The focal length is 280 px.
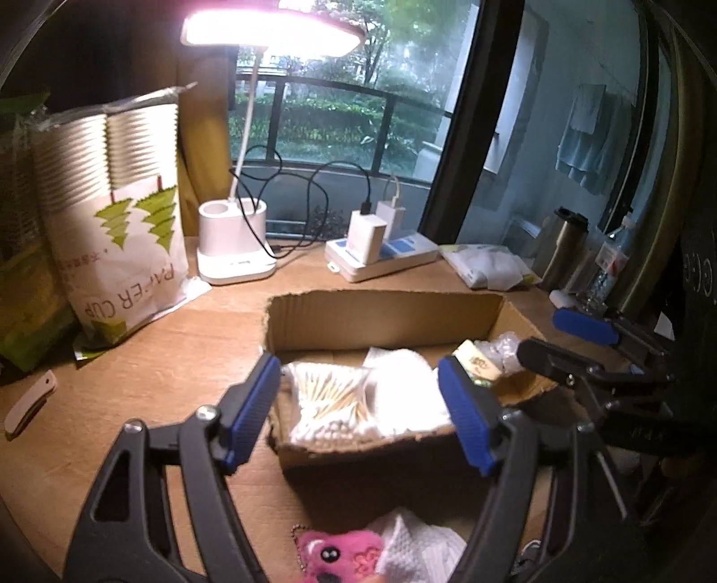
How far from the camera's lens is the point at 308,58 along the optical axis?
342mm

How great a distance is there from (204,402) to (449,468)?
20.7 centimetres

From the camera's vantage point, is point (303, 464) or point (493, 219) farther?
point (493, 219)

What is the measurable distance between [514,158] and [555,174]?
1.401 feet

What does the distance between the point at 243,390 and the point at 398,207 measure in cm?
37.9

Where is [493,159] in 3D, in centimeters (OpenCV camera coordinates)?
(116.1, -109.9, 192.7)

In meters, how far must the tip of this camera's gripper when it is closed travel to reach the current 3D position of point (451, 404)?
0.052

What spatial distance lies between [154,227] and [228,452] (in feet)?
0.711

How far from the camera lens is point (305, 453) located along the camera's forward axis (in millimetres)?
122

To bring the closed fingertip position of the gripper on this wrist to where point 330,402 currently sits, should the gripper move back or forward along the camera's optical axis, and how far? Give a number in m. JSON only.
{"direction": "forward", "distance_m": 0.046}

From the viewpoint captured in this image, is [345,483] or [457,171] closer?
[345,483]

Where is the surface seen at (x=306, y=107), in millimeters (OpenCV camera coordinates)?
(-87, -319, 400)

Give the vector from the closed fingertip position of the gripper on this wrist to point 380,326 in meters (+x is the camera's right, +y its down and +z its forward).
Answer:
(0.023, 0.000, 0.128)

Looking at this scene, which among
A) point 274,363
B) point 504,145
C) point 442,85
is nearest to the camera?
point 274,363

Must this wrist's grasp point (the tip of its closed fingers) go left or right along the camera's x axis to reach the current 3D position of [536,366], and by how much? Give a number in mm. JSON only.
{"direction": "right", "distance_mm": 101}

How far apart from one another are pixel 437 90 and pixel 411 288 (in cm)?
40.3

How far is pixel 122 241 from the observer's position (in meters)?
0.163

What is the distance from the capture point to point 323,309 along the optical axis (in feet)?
0.765

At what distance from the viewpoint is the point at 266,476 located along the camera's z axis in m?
0.153

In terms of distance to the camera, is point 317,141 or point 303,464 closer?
point 303,464

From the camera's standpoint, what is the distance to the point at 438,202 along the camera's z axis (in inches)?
21.49

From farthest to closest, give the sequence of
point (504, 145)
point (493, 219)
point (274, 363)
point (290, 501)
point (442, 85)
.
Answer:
point (493, 219) → point (504, 145) → point (442, 85) → point (290, 501) → point (274, 363)

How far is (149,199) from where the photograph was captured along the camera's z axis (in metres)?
0.176

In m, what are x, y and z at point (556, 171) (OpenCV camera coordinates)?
(1.479, -0.866, 1.487)

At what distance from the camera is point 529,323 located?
9.96 inches

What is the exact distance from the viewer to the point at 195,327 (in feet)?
0.798

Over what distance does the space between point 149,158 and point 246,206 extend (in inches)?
6.59
